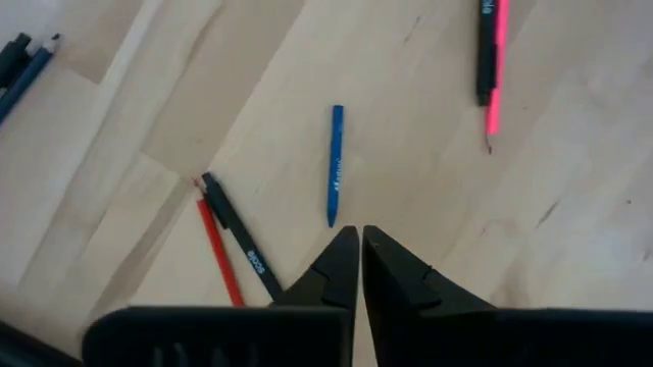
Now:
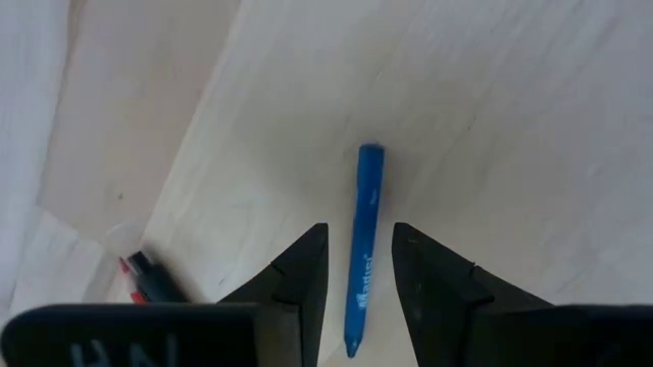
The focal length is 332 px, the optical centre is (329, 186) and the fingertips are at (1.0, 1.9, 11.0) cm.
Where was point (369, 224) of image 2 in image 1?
[338, 143]
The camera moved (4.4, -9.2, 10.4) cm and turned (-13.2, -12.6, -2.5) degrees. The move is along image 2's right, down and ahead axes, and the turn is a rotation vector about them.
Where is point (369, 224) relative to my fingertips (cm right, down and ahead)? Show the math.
Same point in image 1: (338, 143)
Lens distortion: small
Without the rotation = (338, 143) rotated by (13.2, 12.6, 2.5) degrees = (420, 60)
Disparity in y = 60 - 224 = -164 px
Pixels from centre = 60 - 186 = -126 px
Depth = (focal length · move down - pixels from centre · move ahead) / disparity = (332 · (-9.2) - (-126) · 10.4) / (-164) = (-3054.4 - (-1310.4)) / (-164) = -1744 / (-164) = 10.6 cm
Right of the camera = (x - centre x) · depth / focal length = (369 - 329) · 10.6 / 332 = 1.3 cm
Down from the camera = (y - centre y) · depth / focal length = (224 - 186) · 10.6 / 332 = 1.2 cm
Offset = (right, down, depth) - fingertips = (1.3, 1.2, 10.6) - (1.0, 1.9, 11.0) = (0.3, -0.7, -0.4) cm
Between the fingers? yes
